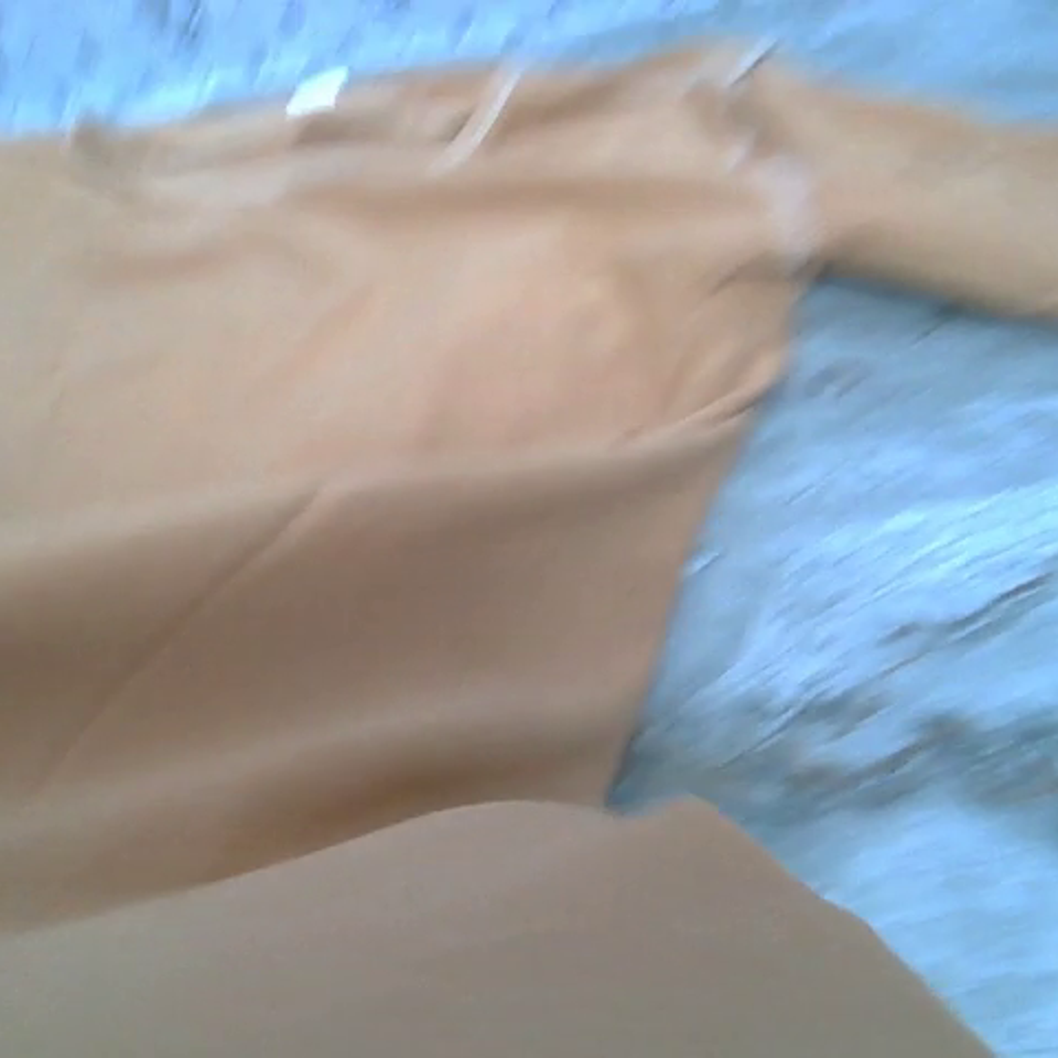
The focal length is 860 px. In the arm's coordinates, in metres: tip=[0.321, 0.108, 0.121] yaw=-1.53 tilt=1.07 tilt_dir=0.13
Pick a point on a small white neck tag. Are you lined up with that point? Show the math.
Small white neck tag: at (316, 89)
Going straight down, the gripper lands at: (570, 998)
Gap right in the picture ≈ -0.098 m
Gap up in the picture ≈ 0.415 m
Picture right, in the arm's axes = (cos(yaw), sin(yaw)) = (cos(-1.53), sin(-1.53)) = (0.041, -0.999)
Picture up, in the arm's axes = (-sin(yaw), cos(yaw)) = (0.999, 0.041)
Move = gap right · picture right + gap up · picture up = -0.098 · (0.041, -0.999) + 0.415 · (0.999, 0.041) = (0.411, 0.115) m
Target = tip + move = (0.321, 0.108) + (0.411, 0.115) = (0.732, 0.223) m
Distance to move = √(0.411² + 0.115²) = 0.427 m
Lined up (within 0.02 m)? 0.427 ≥ 0.02, so no
